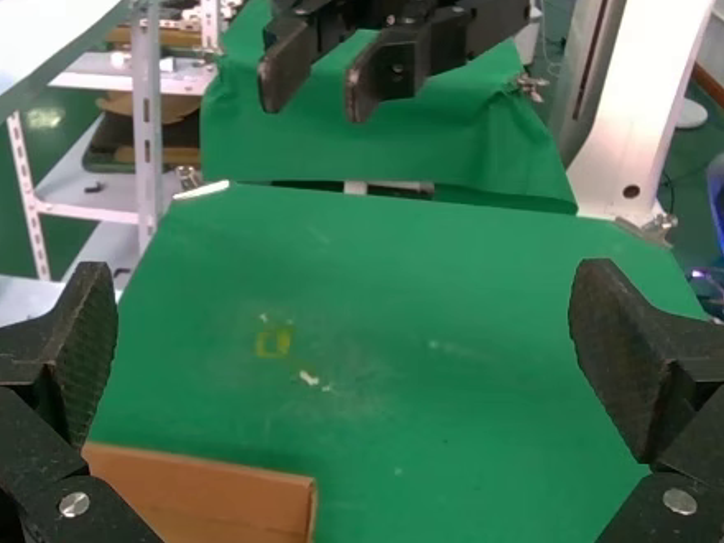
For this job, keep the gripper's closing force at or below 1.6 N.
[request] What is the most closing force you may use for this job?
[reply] The most closing force I may use is 1.6 N.
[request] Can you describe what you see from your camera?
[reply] I see a work surface covered in green, with a few pale marks and a yellowish mark on it, and a brown box at the lower left. Dark gripper fingers show at both sides, and another dark gripper hangs at the top. Behind the table are more green fabric, a white metal shelf on the left and a white upright structure on the right.
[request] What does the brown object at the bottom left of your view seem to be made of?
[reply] It seems to be made of cardboard.
[request] Range to the box seen at column 209, row 515?
[reply] 0.506 m, roughly.
[request] Compute the depth difference, the surface at column 384, row 173 minus the surface at column 492, row 287.
[reply] Just about 0.642 m.
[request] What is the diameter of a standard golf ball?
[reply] About 43 mm
[request] Now find how far the box seen at column 209, row 515 is from the surface at column 9, row 167.
[reply] Straight line: 2.325 m.
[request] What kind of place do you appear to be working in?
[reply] It looks like a workshop or lab, with metal shelving and equipment around a work table.
[request] Could you check if the green cloth seen at column 417, row 308 is closer to the camera than 2 m?
[reply] Yes.
